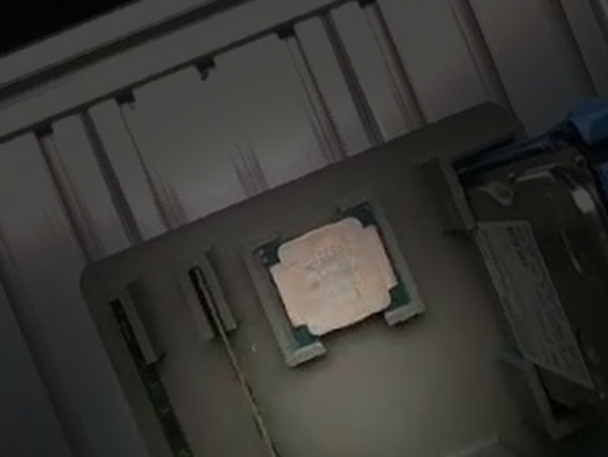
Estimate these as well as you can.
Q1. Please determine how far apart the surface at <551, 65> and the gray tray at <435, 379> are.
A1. About 15.4 centimeters.

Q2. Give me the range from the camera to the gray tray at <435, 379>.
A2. About 36.5 centimeters.

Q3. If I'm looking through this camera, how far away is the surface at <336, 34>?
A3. About 37.5 centimeters.

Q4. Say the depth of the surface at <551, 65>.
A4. About 37.9 centimeters.

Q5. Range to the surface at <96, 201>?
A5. About 36.8 centimeters.

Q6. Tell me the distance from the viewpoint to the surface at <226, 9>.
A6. About 37.3 centimeters.

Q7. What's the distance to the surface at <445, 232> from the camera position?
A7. About 36.5 centimeters.

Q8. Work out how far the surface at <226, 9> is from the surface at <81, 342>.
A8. About 16.5 centimeters.

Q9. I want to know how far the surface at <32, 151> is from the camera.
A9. About 36.7 centimeters.

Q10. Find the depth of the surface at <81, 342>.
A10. About 36.5 centimeters.

